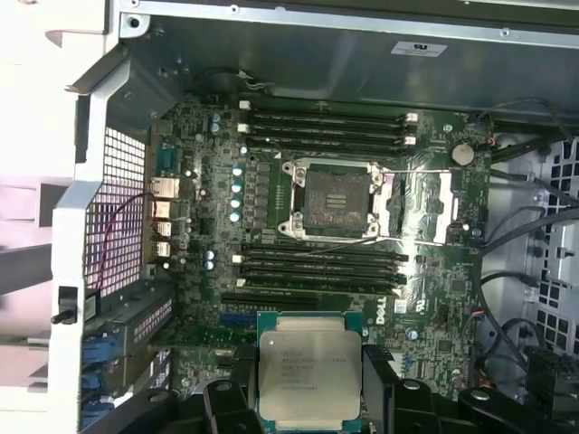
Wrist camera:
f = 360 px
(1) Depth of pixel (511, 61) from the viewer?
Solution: 8.8 inches
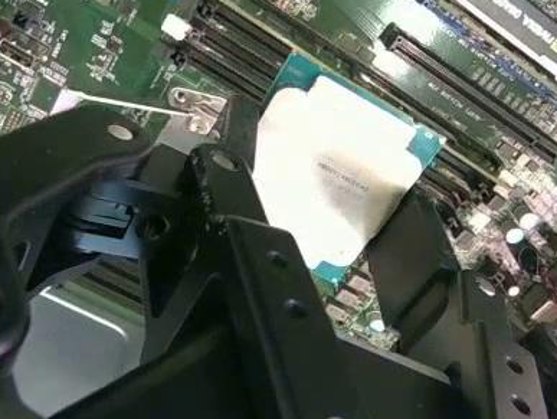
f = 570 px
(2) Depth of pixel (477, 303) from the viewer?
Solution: 4.4 inches
